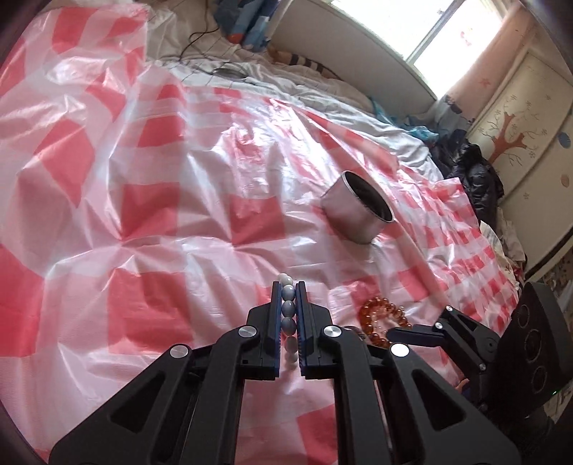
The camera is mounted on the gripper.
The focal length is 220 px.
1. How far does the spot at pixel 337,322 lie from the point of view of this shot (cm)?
About 19 cm from the camera.
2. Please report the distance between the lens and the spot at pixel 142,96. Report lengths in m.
I'd say 0.22 m.
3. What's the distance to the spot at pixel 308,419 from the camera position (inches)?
Maybe 4 in.
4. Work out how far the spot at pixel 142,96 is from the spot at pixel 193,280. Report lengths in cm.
They're about 29 cm apart.
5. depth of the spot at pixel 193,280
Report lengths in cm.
I'd estimate 14 cm.
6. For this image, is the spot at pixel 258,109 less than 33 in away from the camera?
yes
